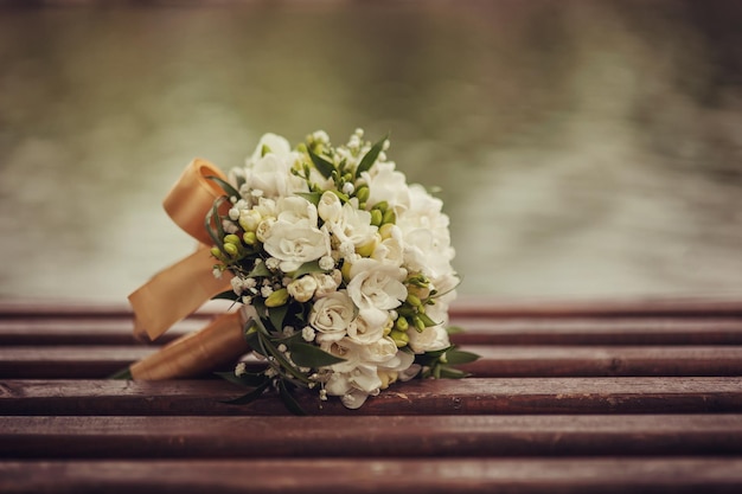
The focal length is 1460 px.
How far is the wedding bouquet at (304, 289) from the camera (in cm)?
94.5
